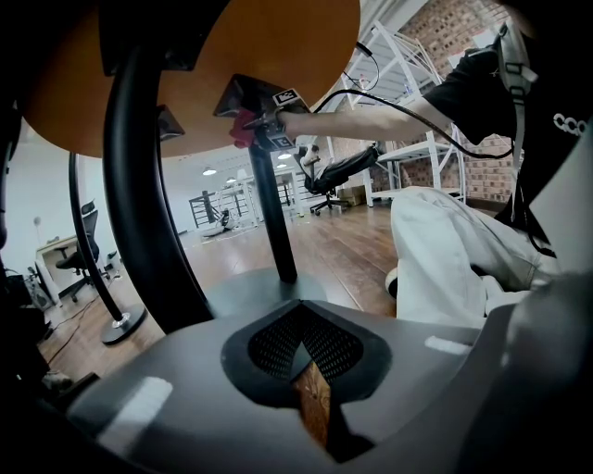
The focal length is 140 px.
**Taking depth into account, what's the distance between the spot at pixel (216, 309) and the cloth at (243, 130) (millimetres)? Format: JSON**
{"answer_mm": 606}

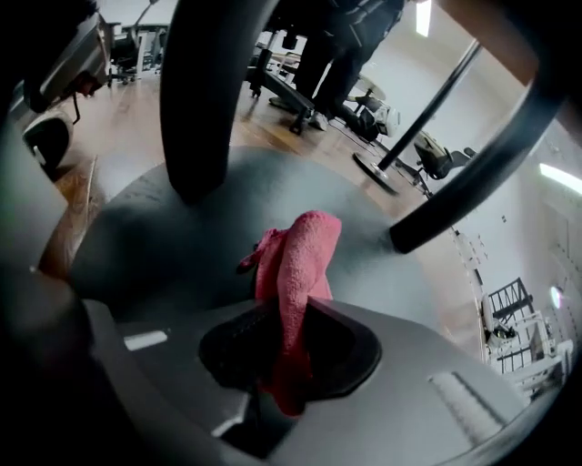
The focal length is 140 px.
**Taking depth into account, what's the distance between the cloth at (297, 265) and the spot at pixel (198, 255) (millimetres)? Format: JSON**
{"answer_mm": 87}

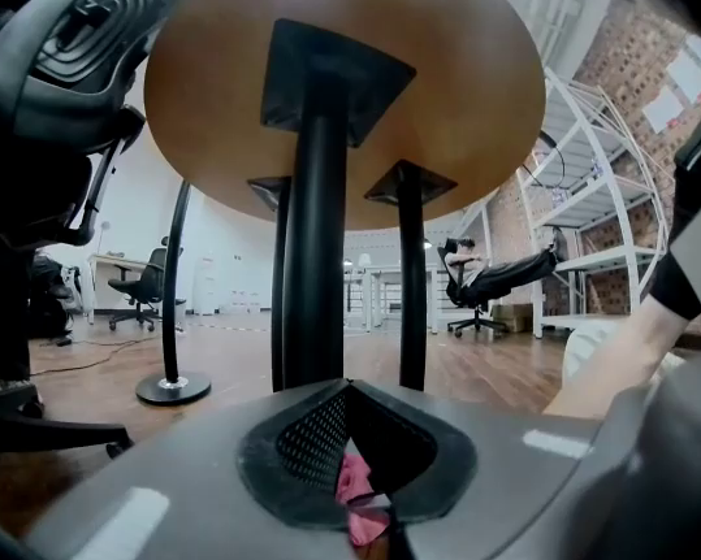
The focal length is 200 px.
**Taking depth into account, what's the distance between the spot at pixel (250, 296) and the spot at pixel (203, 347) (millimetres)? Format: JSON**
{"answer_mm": 3454}

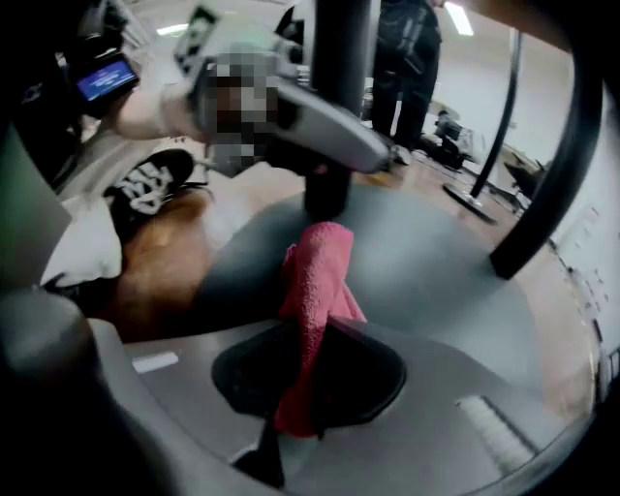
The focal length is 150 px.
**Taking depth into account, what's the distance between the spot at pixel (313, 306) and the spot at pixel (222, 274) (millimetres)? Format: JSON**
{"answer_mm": 110}

